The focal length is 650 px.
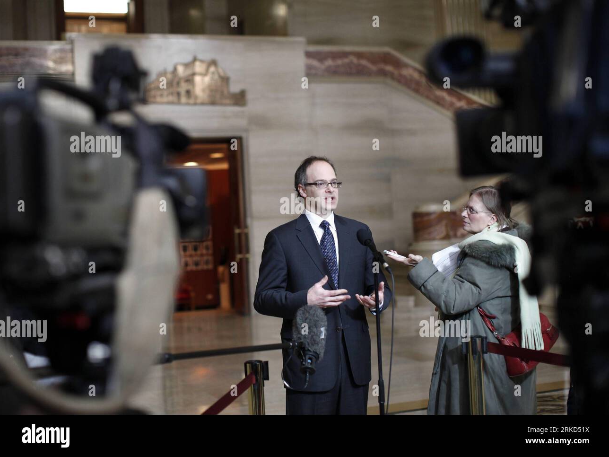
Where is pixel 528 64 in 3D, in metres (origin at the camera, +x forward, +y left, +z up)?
(1.33, -0.46, 0.34)

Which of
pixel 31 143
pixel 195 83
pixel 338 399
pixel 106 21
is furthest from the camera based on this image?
pixel 106 21

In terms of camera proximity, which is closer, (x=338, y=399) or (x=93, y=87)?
(x=93, y=87)

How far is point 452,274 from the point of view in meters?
4.14

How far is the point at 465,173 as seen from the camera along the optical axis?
4.94 ft

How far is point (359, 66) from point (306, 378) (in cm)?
1069

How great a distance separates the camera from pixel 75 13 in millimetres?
14711

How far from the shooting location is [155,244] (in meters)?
1.24

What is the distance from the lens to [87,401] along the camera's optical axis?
3.79ft

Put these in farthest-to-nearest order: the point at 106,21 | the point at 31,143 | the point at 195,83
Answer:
the point at 106,21 → the point at 195,83 → the point at 31,143

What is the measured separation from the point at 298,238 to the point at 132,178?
2.49m

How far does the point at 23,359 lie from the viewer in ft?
5.50

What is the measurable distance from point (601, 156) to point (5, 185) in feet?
3.62

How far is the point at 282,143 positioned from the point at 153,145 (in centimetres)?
1179

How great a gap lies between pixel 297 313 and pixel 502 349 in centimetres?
137

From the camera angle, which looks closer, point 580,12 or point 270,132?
point 580,12

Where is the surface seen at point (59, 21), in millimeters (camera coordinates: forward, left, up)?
(14109, 5343, 4498)

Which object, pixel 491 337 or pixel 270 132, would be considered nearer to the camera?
pixel 491 337

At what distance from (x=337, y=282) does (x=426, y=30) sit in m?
12.0

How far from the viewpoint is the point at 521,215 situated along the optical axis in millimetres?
11713

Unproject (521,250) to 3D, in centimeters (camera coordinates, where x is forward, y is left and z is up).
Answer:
(396, -133, -14)

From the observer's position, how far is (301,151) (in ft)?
43.0

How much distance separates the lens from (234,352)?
3.51 metres
